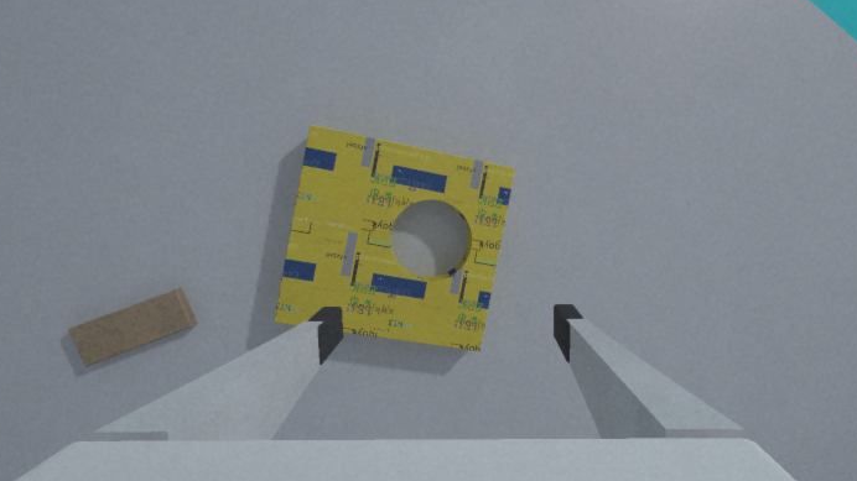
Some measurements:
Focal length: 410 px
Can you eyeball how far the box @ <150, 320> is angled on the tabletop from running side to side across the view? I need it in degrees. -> 21°.
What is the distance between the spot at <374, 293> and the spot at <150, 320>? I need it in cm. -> 12.0cm.
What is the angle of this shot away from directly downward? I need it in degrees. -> 6°.
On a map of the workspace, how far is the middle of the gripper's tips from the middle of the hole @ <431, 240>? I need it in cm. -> 2.4cm.
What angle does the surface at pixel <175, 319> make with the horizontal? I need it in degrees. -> 0°.
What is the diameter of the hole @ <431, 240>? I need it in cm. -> 4.6cm.
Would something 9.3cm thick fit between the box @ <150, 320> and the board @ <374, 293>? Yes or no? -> No.
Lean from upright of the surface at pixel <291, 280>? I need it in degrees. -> 90°.
